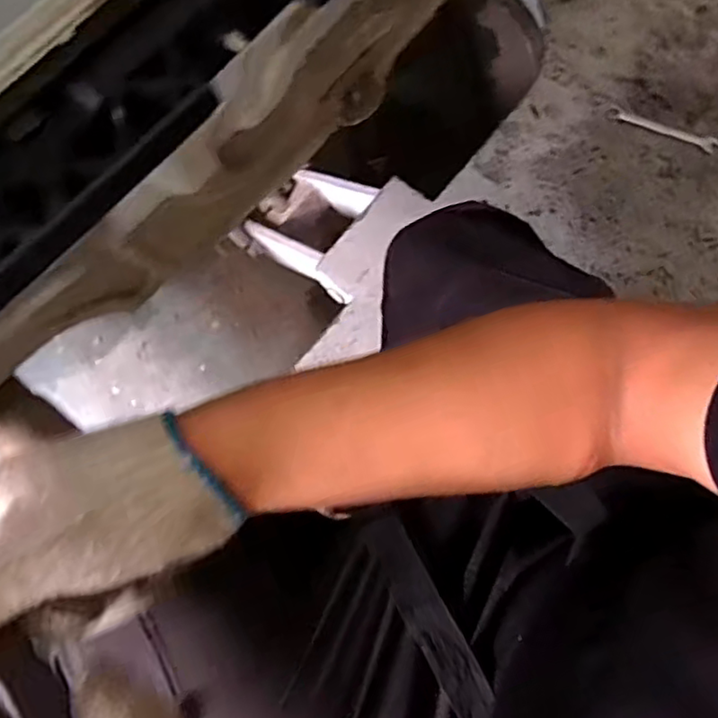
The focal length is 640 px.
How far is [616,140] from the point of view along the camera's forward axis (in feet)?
2.95

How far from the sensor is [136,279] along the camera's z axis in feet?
1.82

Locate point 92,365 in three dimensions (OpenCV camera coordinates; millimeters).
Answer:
(-596, 13, 1513)

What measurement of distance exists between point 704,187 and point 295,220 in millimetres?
676

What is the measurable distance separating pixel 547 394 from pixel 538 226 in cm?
61.8

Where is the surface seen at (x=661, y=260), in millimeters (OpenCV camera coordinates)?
(426, -139, 852)

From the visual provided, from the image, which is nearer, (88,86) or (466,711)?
(88,86)

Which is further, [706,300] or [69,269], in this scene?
[706,300]

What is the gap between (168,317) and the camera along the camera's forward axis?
1.50 meters

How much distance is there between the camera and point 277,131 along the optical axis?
0.56m

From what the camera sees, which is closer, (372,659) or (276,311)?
(372,659)

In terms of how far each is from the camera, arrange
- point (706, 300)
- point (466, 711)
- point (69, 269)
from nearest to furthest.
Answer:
1. point (466, 711)
2. point (69, 269)
3. point (706, 300)

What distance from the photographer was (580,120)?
914 millimetres

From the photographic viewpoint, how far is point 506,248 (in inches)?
23.50

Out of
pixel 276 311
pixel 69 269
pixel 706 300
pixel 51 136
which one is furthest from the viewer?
pixel 276 311

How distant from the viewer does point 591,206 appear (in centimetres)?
88.5

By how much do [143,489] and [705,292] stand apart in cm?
82.2

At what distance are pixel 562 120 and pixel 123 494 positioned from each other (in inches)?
34.07

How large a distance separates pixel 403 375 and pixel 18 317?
33.1 centimetres

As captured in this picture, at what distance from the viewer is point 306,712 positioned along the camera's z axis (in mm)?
434

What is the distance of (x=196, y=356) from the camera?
1471mm

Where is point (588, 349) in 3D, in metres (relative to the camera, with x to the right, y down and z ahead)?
(0.120, -0.005, 0.322)

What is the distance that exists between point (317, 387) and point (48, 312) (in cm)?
30.4
